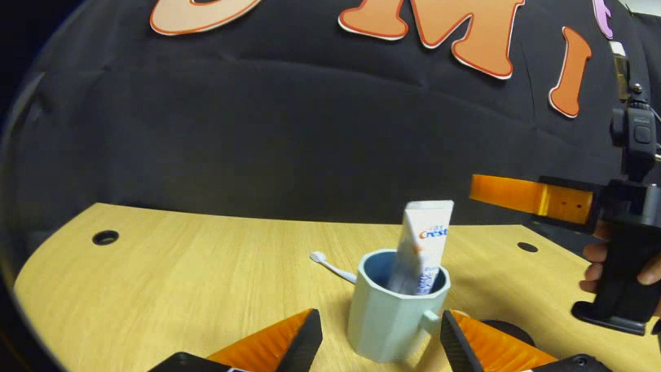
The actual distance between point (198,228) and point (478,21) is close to 71cm.
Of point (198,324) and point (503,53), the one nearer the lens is point (198,324).
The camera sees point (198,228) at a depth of 44cm.
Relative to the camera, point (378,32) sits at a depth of 38cm.
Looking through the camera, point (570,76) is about 41cm away.
